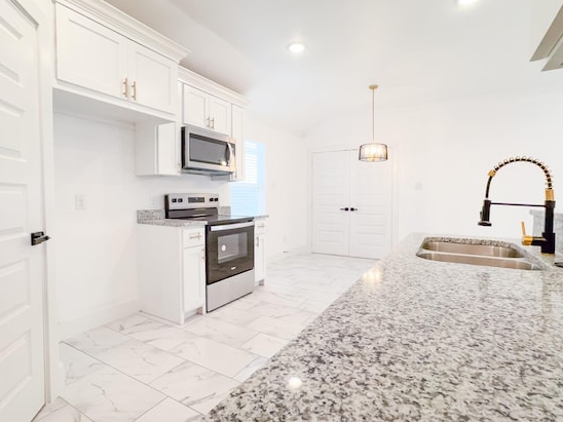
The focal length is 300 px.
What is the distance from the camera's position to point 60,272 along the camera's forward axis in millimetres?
2322

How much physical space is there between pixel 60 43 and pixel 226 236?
1.96 meters

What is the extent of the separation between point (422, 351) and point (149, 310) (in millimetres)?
2853

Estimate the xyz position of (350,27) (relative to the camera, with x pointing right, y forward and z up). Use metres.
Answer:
(0.64, 2.81, 1.70)

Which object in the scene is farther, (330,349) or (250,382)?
(330,349)

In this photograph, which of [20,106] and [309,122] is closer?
[20,106]

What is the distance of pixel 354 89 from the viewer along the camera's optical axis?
4.41 m

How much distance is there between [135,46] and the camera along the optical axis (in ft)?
7.58

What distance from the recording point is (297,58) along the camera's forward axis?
3372mm

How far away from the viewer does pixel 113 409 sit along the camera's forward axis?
5.17 ft

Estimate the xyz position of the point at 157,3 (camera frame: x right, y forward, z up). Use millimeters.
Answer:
(-984, 2372, 1642)

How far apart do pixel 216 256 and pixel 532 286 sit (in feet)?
8.15

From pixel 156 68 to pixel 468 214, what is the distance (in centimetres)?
469

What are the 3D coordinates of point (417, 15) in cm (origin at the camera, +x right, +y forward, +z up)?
(119, 266, 171)

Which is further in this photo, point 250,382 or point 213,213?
point 213,213

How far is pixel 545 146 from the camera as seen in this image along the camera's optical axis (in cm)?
422

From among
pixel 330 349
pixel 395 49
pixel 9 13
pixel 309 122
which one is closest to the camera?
pixel 330 349

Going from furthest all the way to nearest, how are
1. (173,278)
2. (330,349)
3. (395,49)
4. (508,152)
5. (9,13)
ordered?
(508,152), (395,49), (173,278), (9,13), (330,349)

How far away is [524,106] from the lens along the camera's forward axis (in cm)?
432

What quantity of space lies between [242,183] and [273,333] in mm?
2621

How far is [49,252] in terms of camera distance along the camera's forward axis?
164 cm

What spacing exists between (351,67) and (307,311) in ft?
9.56

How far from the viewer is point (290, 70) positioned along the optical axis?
144 inches
